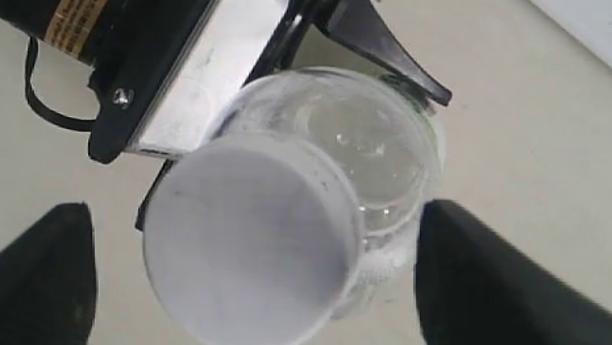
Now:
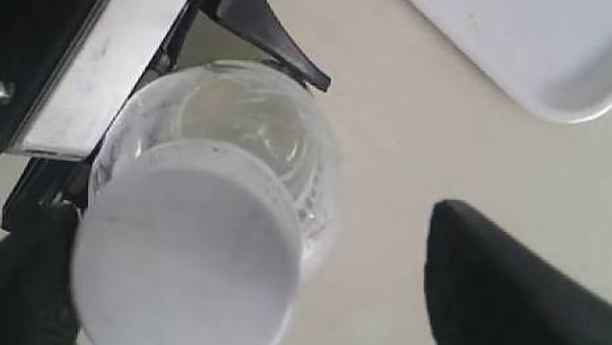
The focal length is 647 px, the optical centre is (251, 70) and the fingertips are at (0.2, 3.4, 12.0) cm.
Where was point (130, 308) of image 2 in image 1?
[193, 272]
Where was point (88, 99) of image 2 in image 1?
[195, 104]
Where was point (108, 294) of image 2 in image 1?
[175, 257]
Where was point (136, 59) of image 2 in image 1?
[238, 69]
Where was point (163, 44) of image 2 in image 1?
[268, 55]
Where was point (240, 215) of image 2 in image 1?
[288, 195]
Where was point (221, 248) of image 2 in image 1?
[272, 224]
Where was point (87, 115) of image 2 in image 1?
[194, 119]
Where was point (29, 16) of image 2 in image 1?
[148, 31]
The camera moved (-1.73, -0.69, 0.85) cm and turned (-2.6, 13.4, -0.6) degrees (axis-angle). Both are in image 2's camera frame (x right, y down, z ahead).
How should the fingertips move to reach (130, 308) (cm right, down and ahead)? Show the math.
Match in image 1: (193, 272)
Lens distortion: small
With the camera's turn undone = (193, 272) rotated by (2.6, -13.4, 0.6) degrees = (34, 248)
Disparity in x = 34 − 130 = -96 px
Pixels from centre = 34 − 251 = -217 px
Depth = (focal length × move right − pixels from centre × move ahead) / disparity = (647 × (-1.73) − (-217) × 0.85) / (-96) = (-1119.31 − (-184.45)) / (-96) = -934.86 / (-96) = 9.7 cm
Right of the camera = (x − centre x) × depth / focal length = (130 − 251) × 9.7 / 647 = -1.8 cm
Down from the camera = (y − centre y) × depth / focal length = (308 − 70) × 9.7 / 647 = 3.6 cm
Offset = (right, down, depth) − fingertips = (-1.8, 3.6, 9.7) − (0.2, 3.4, 12.0) = (-2.0, 0.2, -2.3) cm
Between the fingers? yes
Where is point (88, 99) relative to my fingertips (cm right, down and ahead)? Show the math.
Match in image 1: (195, 104)
Lens distortion: small
With the camera's turn undone = (195, 104) rotated by (2.6, -13.4, 0.6) degrees = (36, 74)
Disparity in x = 36 − 88 = -52 px
Pixels from centre = 36 − 251 = -215 px
Depth = (focal length × move right − pixels from centre × move ahead) / disparity = (647 × (-1.73) − (-215) × 0.85) / (-52) = (-1119.31 − (-182.75)) / (-52) = -936.56 / (-52) = 18.0 cm
Right of the camera = (x − centre x) × depth / focal length = (88 − 251) × 18.0 / 647 = -4.5 cm
Down from the camera = (y − centre y) × depth / focal length = (99 − 70) × 18.0 / 647 = 0.8 cm
Offset = (right, down, depth) − fingertips = (-4.5, 0.8, 18.0) − (0.2, 3.4, 12.0) = (-4.7, -2.6, 6.0) cm
Between the fingers? no
